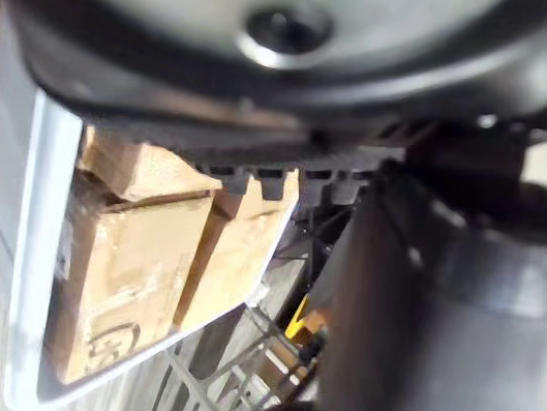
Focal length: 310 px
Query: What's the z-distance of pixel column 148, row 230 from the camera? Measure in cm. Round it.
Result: It's about 35 centimeters away.
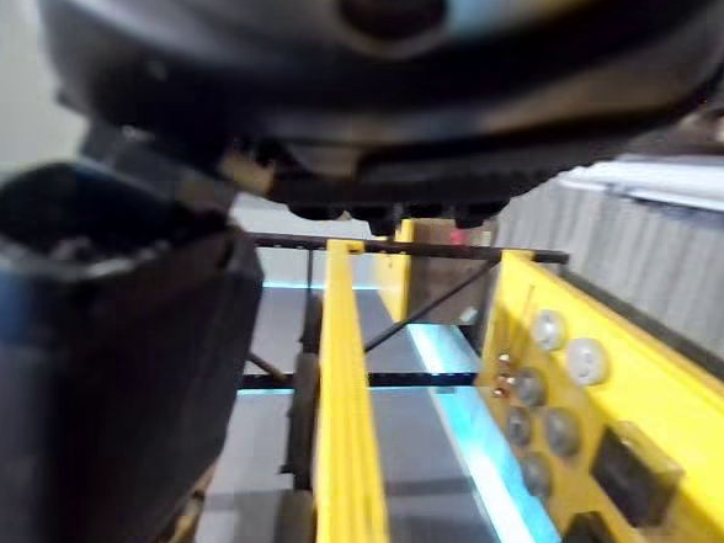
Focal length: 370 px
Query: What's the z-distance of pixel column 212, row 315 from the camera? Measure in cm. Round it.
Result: It's about 6 centimeters away.
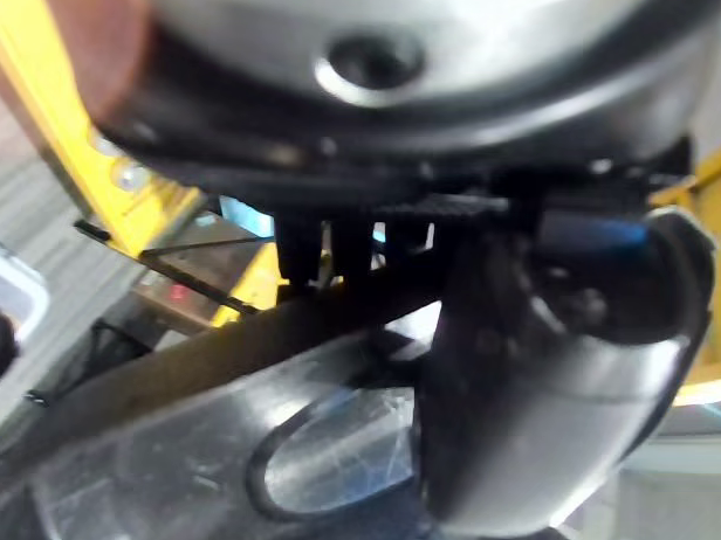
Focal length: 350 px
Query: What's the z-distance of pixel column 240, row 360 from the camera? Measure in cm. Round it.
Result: It's about 8 centimeters away.
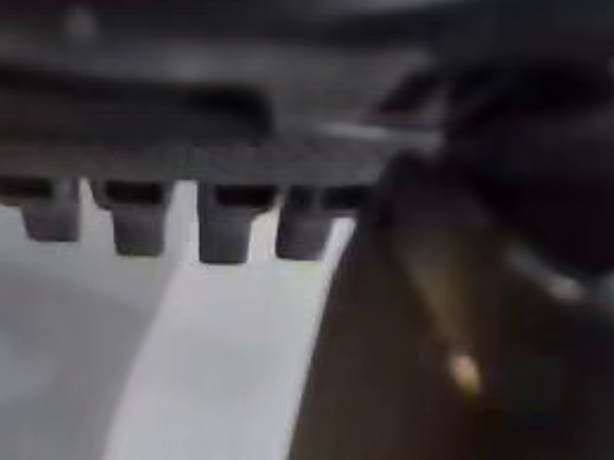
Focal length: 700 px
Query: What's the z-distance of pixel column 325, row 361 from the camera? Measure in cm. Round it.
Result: It's about 6 centimeters away.
